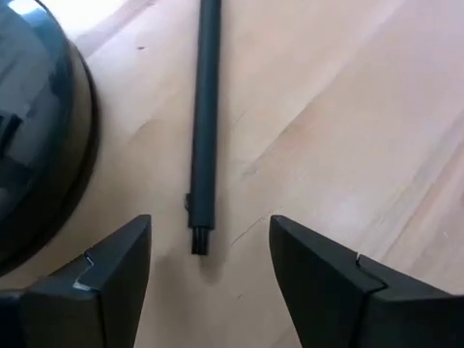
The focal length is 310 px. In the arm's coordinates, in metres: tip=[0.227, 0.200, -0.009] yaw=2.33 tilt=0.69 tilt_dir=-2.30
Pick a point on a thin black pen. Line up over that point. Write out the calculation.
Thin black pen: pixel (205, 116)
Where the gripper would land: (216, 231)
Error right in the image ≈ -0.003 m
Error up in the image ≈ 0.045 m
Image right, in the arm's axes = (cos(yaw), sin(yaw)) = (cos(2.33), sin(2.33)) = (-0.688, 0.725)
Image up, in the arm's axes = (-sin(yaw), cos(yaw)) = (-0.725, -0.688)
Move = error right × image right + error up × image up = -0.003 × (-0.688, 0.725) + 0.045 × (-0.725, -0.688) = (-0.031, -0.033) m
Goal = tip + move = (0.227, 0.200) + (-0.031, -0.033) = (0.196, 0.167) m
Length of the move = √((-0.031)² + (-0.033)²) = 0.045 m
Already lined up (within 0.02 m)? 0.045 ≥ 0.02, so no
